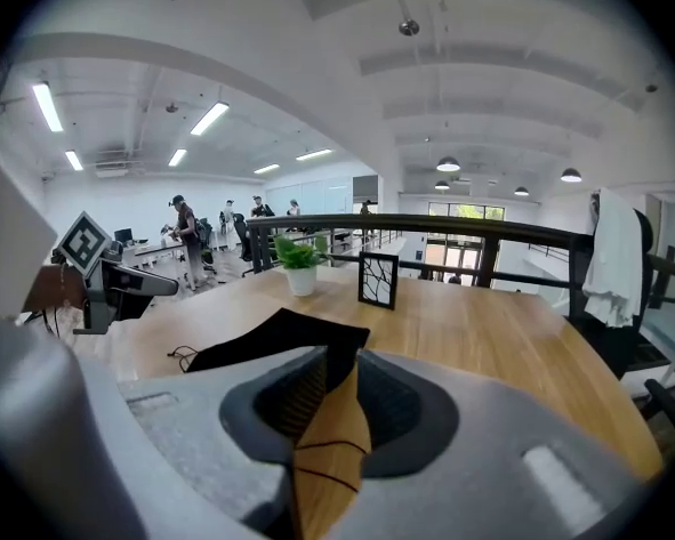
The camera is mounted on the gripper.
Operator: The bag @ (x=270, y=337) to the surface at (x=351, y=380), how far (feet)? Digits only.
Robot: 0.6
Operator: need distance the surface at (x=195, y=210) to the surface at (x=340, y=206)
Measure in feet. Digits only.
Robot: 15.2
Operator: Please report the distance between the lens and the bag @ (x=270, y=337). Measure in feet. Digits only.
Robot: 1.1
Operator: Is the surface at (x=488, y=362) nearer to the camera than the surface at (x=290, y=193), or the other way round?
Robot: surface at (x=488, y=362)
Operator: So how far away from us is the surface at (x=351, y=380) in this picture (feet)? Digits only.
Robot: 0.8
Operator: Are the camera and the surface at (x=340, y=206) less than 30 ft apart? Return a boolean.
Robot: True
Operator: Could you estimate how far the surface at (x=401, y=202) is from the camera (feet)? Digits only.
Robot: 19.9
